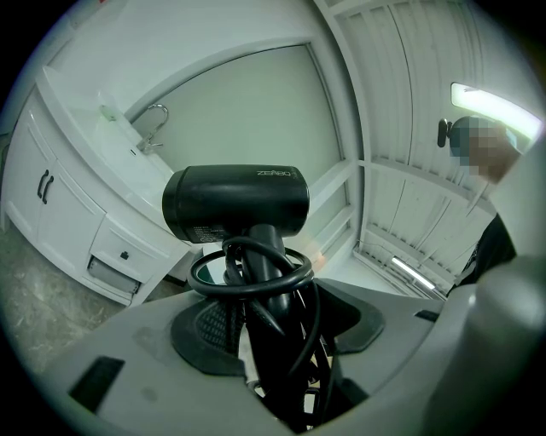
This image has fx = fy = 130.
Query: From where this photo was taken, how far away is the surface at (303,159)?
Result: 130.1 centimeters
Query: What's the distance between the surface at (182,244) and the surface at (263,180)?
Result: 51.6 centimeters
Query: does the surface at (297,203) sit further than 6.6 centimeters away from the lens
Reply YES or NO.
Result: YES
